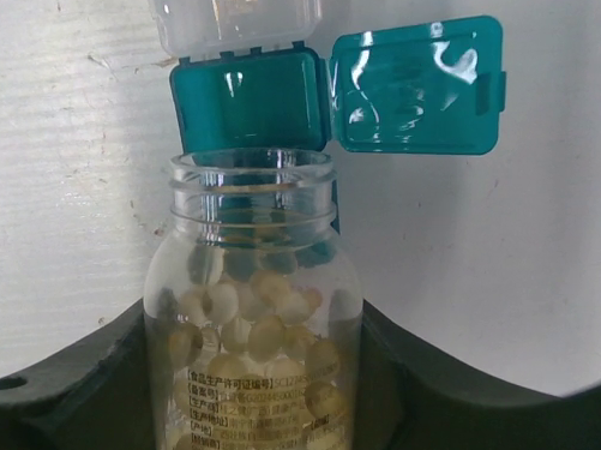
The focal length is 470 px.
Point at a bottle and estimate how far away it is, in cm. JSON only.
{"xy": [253, 297], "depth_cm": 9.2}
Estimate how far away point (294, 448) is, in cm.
9.7
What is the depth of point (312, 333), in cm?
9.5
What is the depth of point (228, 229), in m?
0.093
